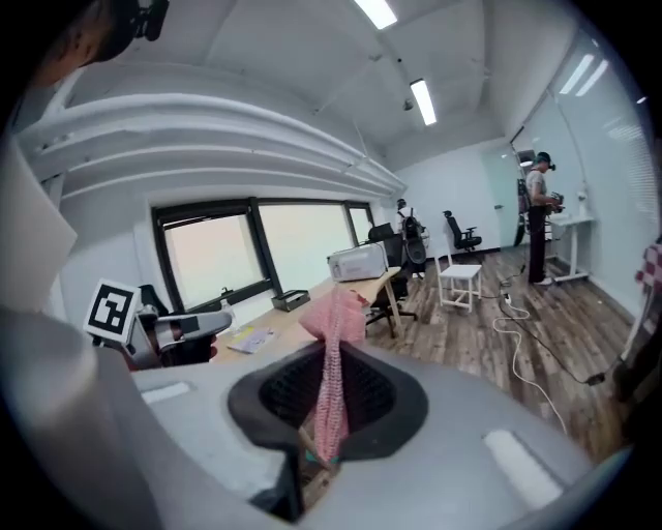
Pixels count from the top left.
distance from camera to the pink cloth at (335,358)?
Answer: 10 cm.
how far away is point (392,208) from the camera in this shot
Answer: 395 cm.
What depth would a depth sensor at the camera report for point (193,212)?
Answer: 103 cm.
I'm checking: point (448,268) further than 300 cm from the camera? (Y/N)
Answer: N.
In this picture, how far from the camera is point (446,227)?
Answer: 321 cm.
What distance separates point (276,249) from the camera?
Answer: 171 cm.
